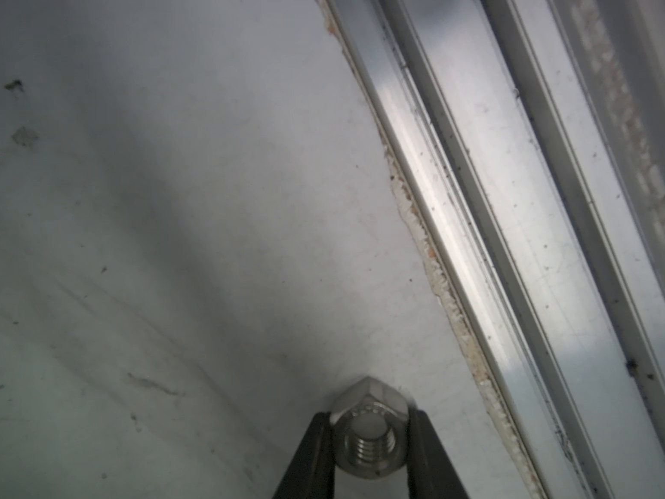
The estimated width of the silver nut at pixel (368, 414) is 0.9 inches.
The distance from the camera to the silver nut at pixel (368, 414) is 3.5 inches.
